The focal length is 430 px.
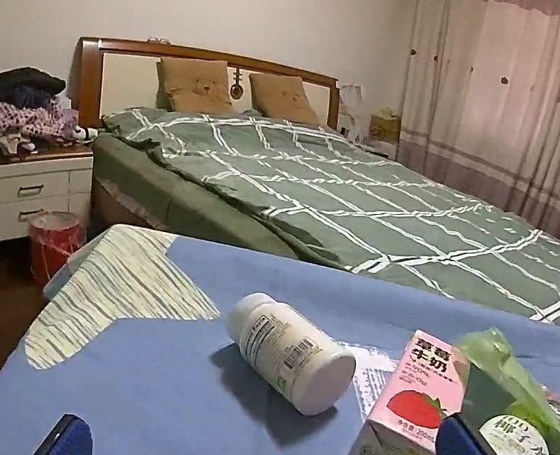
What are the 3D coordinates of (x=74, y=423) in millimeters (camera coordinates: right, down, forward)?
(-53, 48, 91)

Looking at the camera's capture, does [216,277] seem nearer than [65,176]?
Yes

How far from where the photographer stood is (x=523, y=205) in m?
2.771

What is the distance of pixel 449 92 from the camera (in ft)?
10.362

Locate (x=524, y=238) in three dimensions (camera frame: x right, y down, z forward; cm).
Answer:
(113.9, 0.7, 176.2)

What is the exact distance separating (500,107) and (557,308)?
2340mm

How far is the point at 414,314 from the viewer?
37.3cm

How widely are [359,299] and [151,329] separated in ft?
0.603

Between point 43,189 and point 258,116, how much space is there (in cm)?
137.1

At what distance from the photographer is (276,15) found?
2611mm

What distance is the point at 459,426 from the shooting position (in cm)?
9.4

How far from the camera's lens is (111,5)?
1.928m

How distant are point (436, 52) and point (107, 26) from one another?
2541mm

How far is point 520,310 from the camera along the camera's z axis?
3.105 feet

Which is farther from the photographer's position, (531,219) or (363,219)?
(531,219)

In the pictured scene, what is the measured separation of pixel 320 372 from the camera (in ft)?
0.755

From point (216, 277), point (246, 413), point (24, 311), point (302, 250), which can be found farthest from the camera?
point (24, 311)

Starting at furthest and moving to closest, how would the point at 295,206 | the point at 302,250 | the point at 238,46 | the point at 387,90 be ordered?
the point at 387,90 > the point at 238,46 > the point at 295,206 > the point at 302,250

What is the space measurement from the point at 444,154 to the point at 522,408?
3301 millimetres

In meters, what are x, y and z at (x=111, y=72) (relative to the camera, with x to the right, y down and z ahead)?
(-0.855, -0.842, 2.008)

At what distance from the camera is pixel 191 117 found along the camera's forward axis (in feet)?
6.638

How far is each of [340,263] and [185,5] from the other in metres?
1.972
